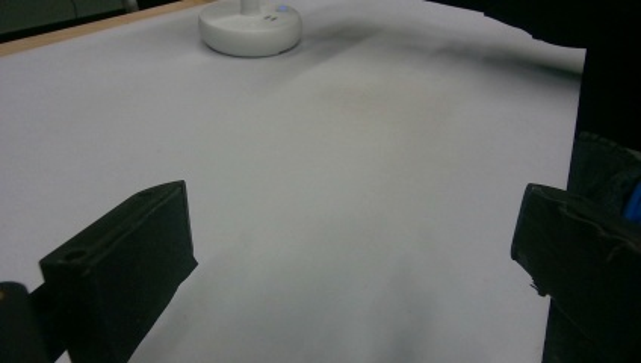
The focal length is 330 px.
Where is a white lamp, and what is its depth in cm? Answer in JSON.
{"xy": [248, 27], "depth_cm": 34.6}
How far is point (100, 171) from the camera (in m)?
0.217
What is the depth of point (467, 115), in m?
0.296
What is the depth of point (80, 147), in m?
0.235
